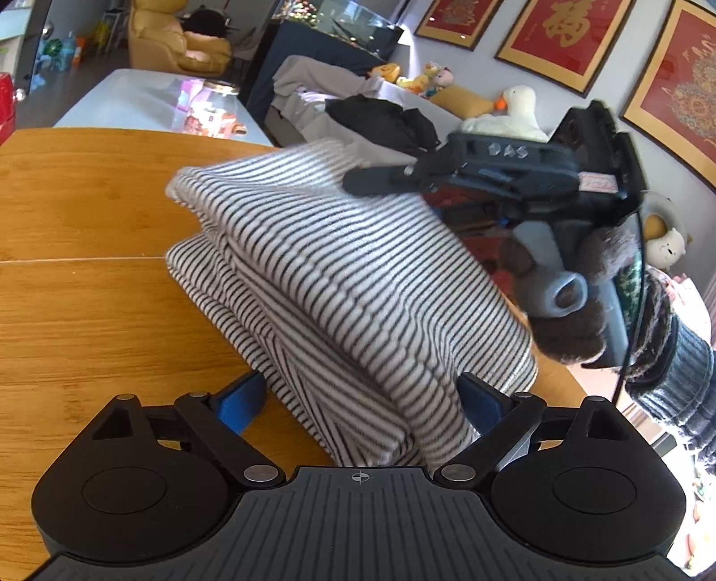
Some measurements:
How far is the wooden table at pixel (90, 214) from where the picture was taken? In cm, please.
18.2
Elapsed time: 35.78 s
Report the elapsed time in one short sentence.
The elapsed time is 35.78 s.
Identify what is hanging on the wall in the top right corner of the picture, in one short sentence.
It is a framed red picture with a gold-coloured frame.
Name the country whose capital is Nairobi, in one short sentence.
Nairobi is the capital of Kenya.
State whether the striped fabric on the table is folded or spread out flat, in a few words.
Folded over
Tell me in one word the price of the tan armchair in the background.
Unknown
